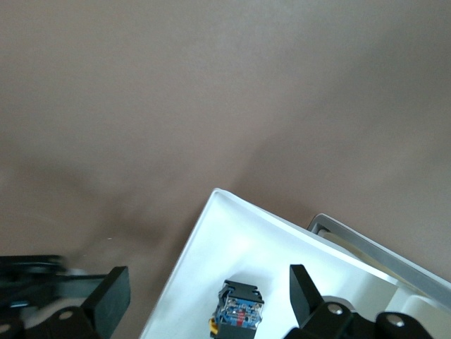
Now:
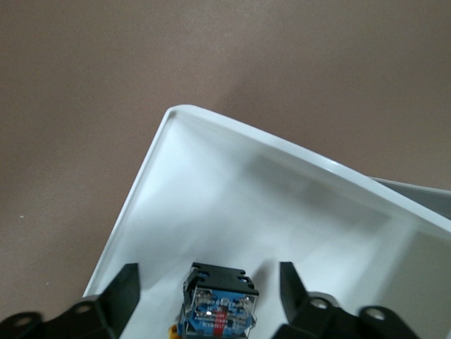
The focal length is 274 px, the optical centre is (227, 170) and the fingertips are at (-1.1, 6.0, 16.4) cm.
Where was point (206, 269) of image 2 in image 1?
[233, 285]
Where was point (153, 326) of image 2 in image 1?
[200, 317]
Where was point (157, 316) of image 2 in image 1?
[202, 312]
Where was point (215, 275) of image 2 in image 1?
[238, 289]
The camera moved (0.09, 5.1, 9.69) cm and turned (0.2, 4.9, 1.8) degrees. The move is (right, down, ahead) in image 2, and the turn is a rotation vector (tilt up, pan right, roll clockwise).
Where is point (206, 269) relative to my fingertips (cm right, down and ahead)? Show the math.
Match in image 1: (233, 285)
Lens distortion: small, but the parallax is too slight for a reliable depth
Depth by eye ≈ 16.1 cm
Right of the camera = (x - centre x) × depth / focal length = (206 - 227) × 16.1 / 274 = -1.2 cm
Down from the camera = (y - centre y) × depth / focal length = (269 - 170) × 16.1 / 274 = 5.8 cm
From the fingertips = (right, down, depth) - fingertips = (-1.2, 5.8, 16.1) - (-1.1, 6.0, 16.4) = (-0.1, -0.2, -0.3) cm
Between the fingers? yes
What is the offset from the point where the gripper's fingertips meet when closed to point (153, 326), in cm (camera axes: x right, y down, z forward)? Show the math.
Match in image 1: (200, 317)
Lens distortion: small
Corrected for the turn = (200, 317) rotated by (-0.2, -4.9, -1.8) degrees = (181, 321)
Shift in x = 181 - 153 = 28 px
Pixels from centre = 181 - 227 = -46 px
Depth = (focal length × move right - pixels from centre × move ahead) / shift = (274 × 0.09 - (-46) × 9.69) / 28 = (24.66 - (-445.74)) / 28 = 470.4 / 28 = 16.8 cm
Right of the camera = (x - centre x) × depth / focal length = (153 - 227) × 16.8 / 274 = -4.5 cm
Down from the camera = (y - centre y) × depth / focal length = (326 - 170) × 16.8 / 274 = 9.6 cm
From the fingertips = (right, down, depth) - fingertips = (-4.5, 9.6, 16.8) - (-1.1, 6.0, 16.4) = (-3.4, 3.6, 0.4) cm
Between the fingers? no
